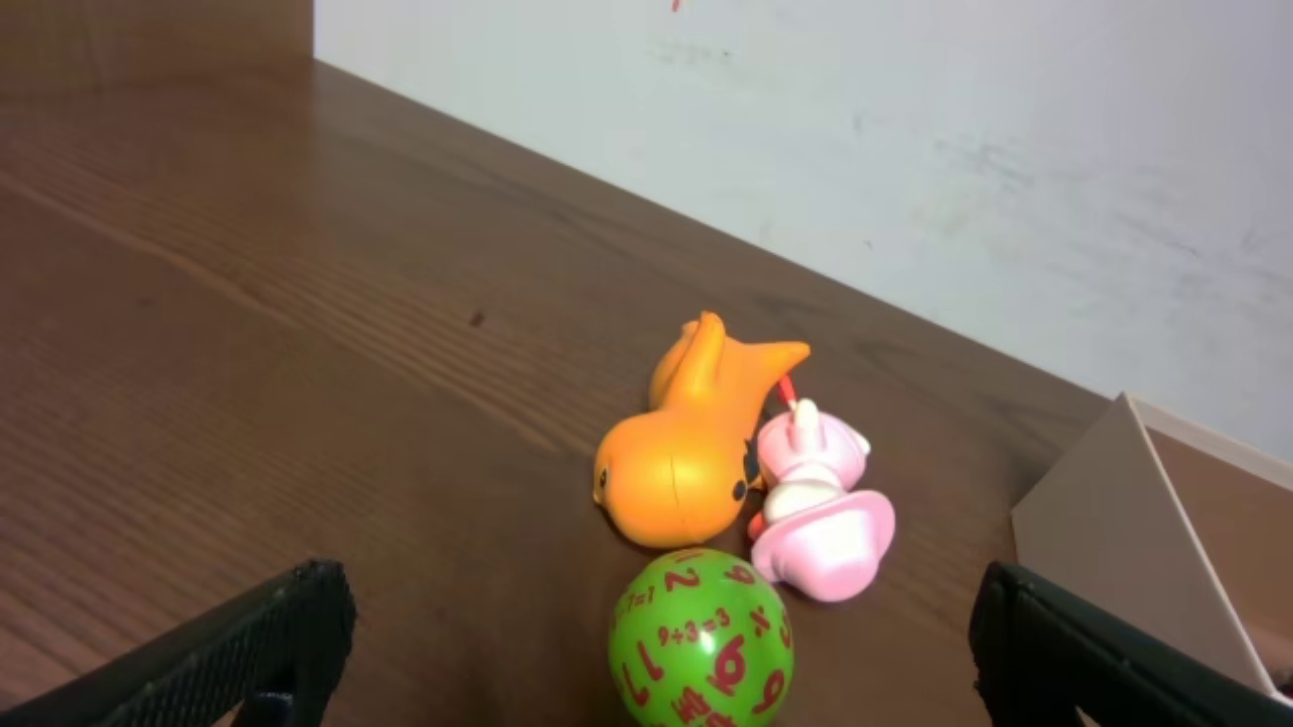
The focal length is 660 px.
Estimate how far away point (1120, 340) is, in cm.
55.9
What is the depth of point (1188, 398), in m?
0.567
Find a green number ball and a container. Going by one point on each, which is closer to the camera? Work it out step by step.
Green number ball: at (704, 637), depth ≈ 21.2 cm
Container: at (1152, 528), depth ≈ 27.8 cm
Depths: 21.2 < 27.8
Closer to the camera: green number ball
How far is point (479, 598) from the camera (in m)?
0.265
